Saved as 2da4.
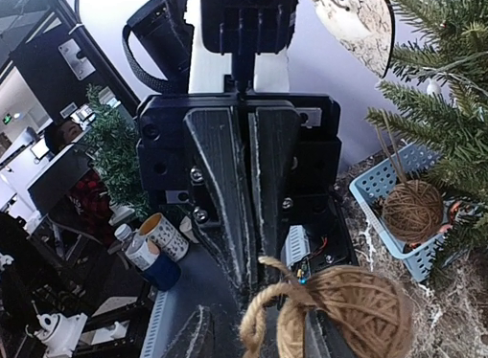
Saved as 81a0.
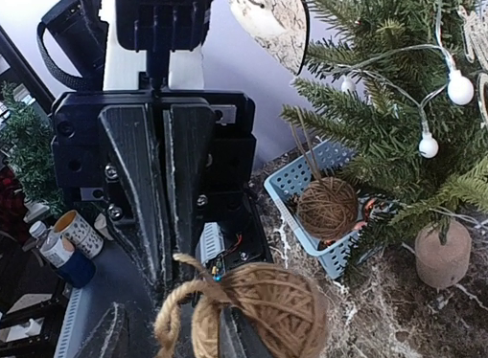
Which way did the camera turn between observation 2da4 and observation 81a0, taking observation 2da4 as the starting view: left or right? Right.
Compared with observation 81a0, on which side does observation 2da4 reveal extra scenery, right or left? Left.
